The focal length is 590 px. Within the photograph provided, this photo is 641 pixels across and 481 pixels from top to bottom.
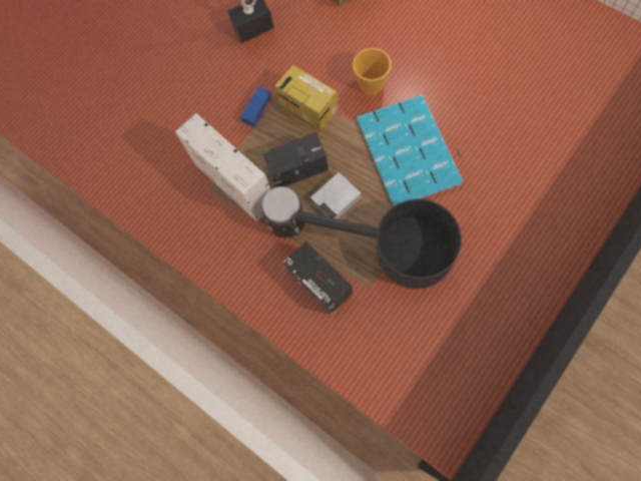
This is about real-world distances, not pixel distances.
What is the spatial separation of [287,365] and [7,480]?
0.96 metres

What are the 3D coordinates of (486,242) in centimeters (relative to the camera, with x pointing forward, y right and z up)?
(126.6, 35.8, -0.3)

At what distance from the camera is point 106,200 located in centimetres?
136.2

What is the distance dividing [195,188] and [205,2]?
20.64 inches

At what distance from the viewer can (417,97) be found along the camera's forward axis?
54.16 inches

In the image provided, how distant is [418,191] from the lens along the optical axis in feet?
4.27

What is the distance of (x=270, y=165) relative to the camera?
4.190ft

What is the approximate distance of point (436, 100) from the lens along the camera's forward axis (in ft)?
4.54

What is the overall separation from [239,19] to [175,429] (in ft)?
4.17

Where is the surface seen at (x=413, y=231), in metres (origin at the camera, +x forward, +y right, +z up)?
(1.280, 0.202, 0.019)

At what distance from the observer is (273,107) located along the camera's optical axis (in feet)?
4.62

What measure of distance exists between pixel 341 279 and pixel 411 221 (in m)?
0.22

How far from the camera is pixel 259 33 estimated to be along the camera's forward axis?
1.47m

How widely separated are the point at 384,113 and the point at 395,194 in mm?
206

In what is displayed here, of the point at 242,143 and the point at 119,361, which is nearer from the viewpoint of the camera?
the point at 242,143

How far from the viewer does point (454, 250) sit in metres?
1.24

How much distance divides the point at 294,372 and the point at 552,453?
836 millimetres

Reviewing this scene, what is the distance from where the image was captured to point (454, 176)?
1.31 m

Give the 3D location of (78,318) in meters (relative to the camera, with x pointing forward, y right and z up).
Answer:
(2.045, -0.839, -0.269)
